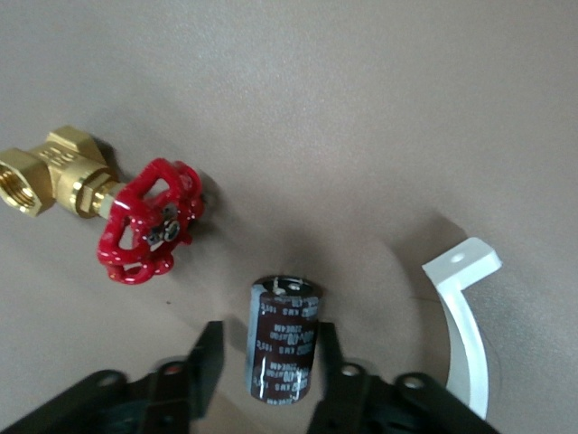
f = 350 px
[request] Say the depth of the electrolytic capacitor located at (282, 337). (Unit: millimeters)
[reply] 137 mm.
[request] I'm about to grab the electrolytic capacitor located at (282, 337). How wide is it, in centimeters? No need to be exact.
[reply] 3 cm.
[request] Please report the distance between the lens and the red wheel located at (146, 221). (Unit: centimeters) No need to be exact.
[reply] 11 cm.
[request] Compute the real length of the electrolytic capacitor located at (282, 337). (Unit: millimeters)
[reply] 52 mm.
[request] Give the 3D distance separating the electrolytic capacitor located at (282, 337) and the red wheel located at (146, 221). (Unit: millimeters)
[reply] 67 mm.
